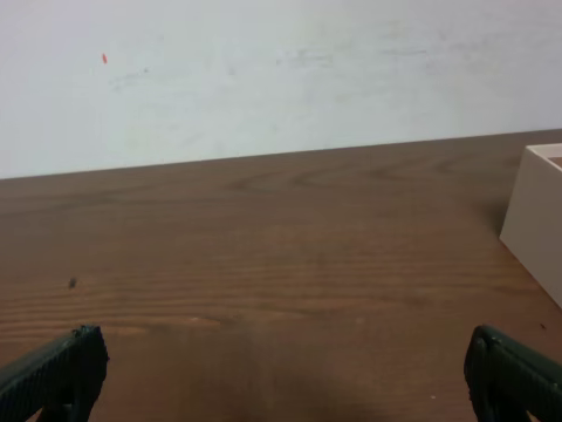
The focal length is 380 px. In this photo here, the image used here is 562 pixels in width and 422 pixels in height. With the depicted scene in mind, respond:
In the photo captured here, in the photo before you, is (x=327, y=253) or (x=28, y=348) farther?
(x=327, y=253)

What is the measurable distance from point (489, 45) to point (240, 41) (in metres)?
0.360

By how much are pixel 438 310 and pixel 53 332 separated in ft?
1.076

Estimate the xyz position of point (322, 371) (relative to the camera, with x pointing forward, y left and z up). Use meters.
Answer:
(0.275, -0.030, -0.116)

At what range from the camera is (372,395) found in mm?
256

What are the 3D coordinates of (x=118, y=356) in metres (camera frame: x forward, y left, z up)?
(0.297, 0.128, -0.115)

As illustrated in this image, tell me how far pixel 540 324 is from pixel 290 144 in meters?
0.411

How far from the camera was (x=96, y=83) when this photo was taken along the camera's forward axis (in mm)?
542

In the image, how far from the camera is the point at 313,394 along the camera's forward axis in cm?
26.1

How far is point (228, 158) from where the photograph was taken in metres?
0.610

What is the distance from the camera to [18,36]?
0.504 metres

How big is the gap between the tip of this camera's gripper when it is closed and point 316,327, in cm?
22.5

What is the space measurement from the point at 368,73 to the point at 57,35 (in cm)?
43.3

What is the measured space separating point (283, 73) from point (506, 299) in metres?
0.403

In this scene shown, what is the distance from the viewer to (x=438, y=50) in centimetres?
54.7

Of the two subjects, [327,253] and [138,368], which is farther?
[327,253]

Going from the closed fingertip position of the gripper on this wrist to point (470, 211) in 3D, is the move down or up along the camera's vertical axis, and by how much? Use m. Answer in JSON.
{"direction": "up", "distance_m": 0.033}

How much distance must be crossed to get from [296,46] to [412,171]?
0.239 meters

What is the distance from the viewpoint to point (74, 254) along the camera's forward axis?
0.419m

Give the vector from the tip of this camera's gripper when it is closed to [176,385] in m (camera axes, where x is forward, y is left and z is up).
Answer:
(0.178, 0.074, -0.092)

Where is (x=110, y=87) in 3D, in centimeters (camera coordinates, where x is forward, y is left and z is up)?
(54.5, 24.6, 17.8)

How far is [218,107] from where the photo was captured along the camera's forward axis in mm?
569

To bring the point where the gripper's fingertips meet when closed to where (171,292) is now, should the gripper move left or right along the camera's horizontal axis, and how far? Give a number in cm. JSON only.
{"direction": "left", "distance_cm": 10.2}

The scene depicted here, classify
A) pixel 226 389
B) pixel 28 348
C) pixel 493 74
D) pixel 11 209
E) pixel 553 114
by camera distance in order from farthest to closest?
pixel 553 114, pixel 493 74, pixel 11 209, pixel 28 348, pixel 226 389

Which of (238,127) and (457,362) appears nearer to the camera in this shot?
(457,362)

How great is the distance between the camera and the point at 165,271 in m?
0.384

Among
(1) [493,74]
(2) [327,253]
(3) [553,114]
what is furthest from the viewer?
(3) [553,114]
